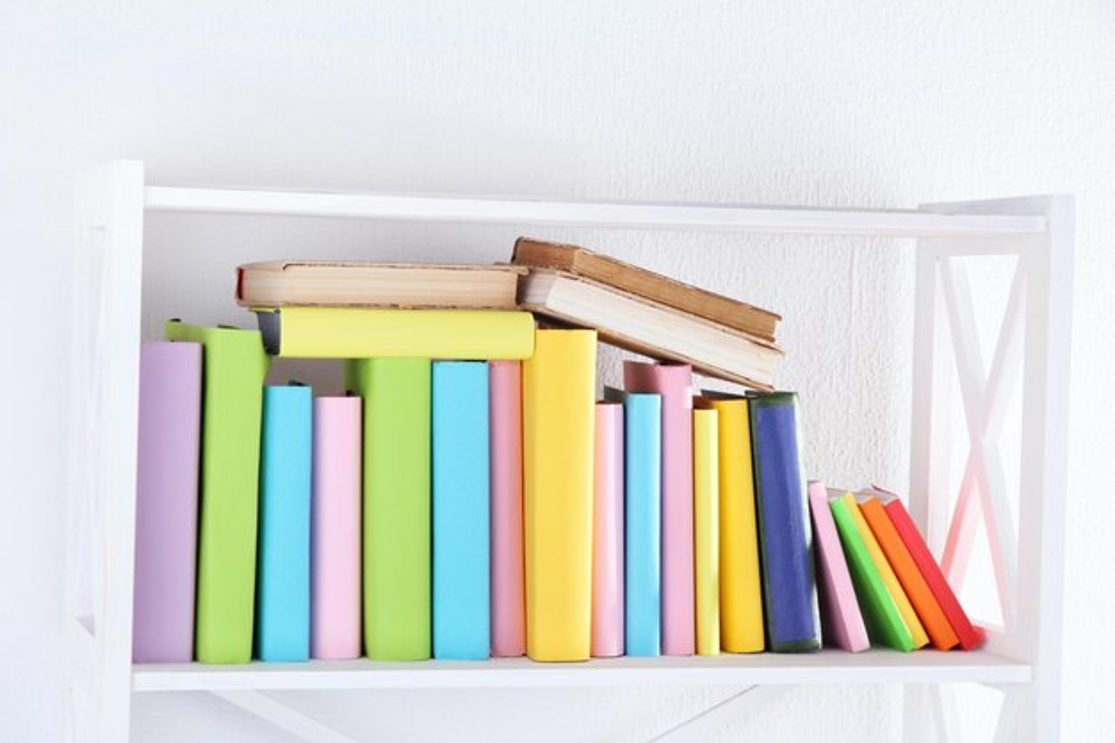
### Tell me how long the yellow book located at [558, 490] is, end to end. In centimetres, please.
around 23.7 centimetres

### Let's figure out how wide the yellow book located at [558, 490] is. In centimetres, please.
Probably around 4.6 centimetres.

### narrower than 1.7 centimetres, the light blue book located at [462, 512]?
no

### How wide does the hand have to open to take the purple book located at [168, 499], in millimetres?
Roughly 43 millimetres.

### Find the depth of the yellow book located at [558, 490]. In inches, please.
Approximately 71.3 inches.

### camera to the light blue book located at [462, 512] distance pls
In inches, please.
It's 71.5 inches away.

